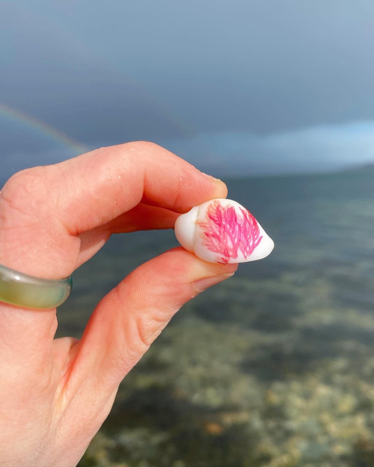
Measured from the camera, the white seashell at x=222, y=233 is 12 centimeters away.
